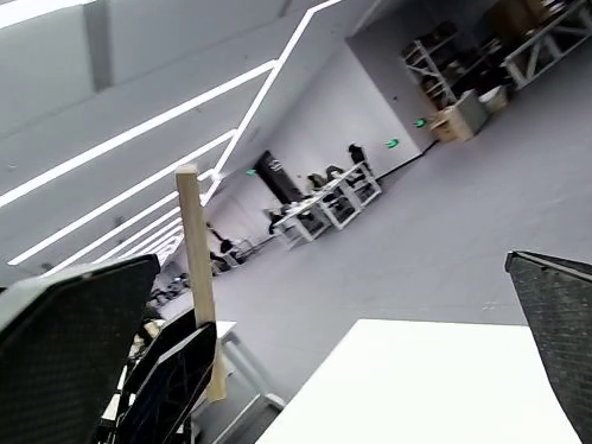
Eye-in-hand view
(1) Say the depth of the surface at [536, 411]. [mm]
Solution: The surface at [536, 411] sits about 395 millimeters away.
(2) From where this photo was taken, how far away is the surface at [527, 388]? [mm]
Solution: The surface at [527, 388] sits about 429 millimeters away.
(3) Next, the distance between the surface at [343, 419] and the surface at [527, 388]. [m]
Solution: About 0.333 meters, straight-line.
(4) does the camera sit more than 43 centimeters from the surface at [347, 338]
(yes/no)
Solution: yes
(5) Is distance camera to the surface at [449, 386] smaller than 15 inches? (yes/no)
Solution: no
